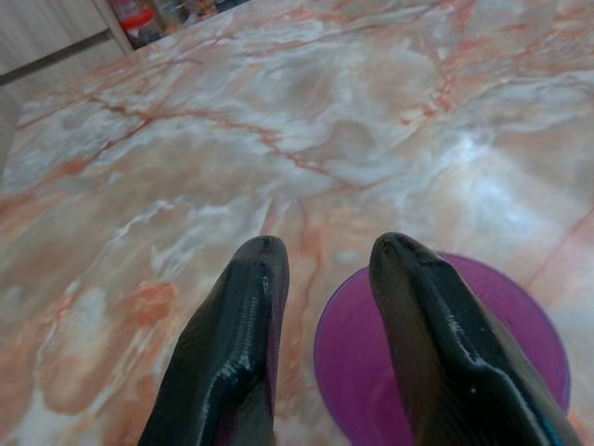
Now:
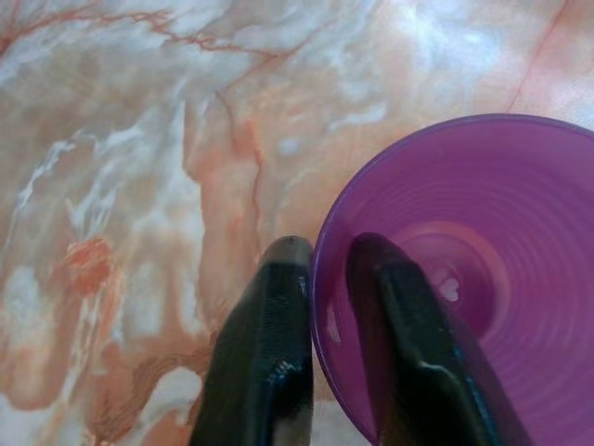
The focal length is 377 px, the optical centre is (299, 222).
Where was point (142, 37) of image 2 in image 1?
[252, 144]
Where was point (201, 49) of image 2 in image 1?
[295, 165]
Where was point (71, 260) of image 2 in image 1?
[139, 294]
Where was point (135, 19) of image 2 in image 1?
[251, 130]
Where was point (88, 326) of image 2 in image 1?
[135, 354]
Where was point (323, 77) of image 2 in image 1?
[386, 213]
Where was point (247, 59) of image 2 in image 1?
[329, 182]
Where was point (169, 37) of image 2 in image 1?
[273, 150]
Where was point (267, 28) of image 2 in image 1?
[352, 164]
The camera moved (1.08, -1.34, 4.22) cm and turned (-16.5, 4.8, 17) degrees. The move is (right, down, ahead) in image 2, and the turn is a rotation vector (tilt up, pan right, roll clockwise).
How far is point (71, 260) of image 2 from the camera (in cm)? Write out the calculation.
In image 1: (139, 294)
Lens distortion: small
With the camera's turn undone = (139, 294) rotated by (16.5, -4.8, -17) degrees = (119, 235)
Shift in x = 119 - 71 = 48 px
Pixels from centre = 119 - 299 = -180 px
Depth = (focal length × move right - pixels from centre × move ahead) / shift = (377 × 1.08 - (-180) × 4.22) / 48 = (407.16 - (-759.6)) / 48 = 1166.76 / 48 = 24.3 cm
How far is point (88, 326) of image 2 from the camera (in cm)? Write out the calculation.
In image 1: (135, 354)
Lens distortion: small
With the camera's turn undone = (135, 354) rotated by (16.5, -4.8, -17) degrees = (139, 289)
Shift in x = 139 - 88 = 51 px
Pixels from centre = 139 - 299 = -160 px
Depth = (focal length × move right - pixels from centre × move ahead) / shift = (377 × 1.08 - (-160) × 4.22) / 51 = (407.16 - (-675.2)) / 51 = 1082.36 / 51 = 21.2 cm
